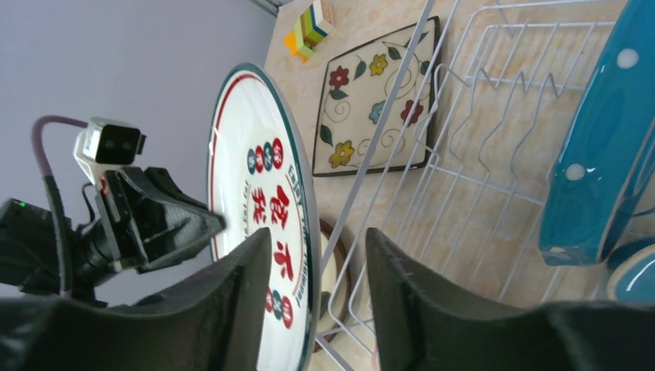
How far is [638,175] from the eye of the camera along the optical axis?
0.518ft

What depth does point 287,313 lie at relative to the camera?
0.191 metres

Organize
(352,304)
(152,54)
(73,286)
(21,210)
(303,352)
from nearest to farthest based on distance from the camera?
(303,352)
(21,210)
(73,286)
(352,304)
(152,54)

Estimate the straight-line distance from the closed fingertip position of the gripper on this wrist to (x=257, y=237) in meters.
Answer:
0.033

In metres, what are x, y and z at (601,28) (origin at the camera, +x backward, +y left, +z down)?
(-0.320, -0.265, -0.154)

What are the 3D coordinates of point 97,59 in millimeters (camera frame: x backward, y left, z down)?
(-628, 438, -245)

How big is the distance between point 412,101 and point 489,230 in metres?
0.195

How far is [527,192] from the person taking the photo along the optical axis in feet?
1.096

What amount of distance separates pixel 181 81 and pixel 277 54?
22.2cm

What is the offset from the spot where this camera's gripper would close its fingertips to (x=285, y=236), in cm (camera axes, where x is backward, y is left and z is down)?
(-4.3, 2.0, 0.7)

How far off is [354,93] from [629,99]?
0.422 metres

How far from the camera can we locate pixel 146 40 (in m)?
0.678

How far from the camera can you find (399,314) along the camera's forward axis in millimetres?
84

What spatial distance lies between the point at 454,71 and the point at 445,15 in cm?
9.0

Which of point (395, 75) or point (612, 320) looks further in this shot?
point (395, 75)

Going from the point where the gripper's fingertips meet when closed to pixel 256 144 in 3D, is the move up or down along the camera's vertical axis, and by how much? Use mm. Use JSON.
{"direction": "up", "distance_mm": 49}

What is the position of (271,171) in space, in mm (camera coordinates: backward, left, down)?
(-206, 35, -10)

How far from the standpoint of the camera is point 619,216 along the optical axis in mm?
169

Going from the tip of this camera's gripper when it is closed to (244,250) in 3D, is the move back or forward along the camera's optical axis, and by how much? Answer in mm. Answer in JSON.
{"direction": "back", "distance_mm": 38}

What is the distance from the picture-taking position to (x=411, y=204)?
1.404ft

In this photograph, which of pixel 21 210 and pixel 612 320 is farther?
pixel 21 210

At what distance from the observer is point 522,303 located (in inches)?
12.46

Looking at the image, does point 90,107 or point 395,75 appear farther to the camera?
point 90,107

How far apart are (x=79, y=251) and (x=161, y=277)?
0.460 meters

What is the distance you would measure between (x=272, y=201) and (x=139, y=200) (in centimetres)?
17.1

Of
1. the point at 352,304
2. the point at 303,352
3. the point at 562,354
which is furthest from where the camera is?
the point at 352,304

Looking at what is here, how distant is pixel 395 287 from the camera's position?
8.7 cm
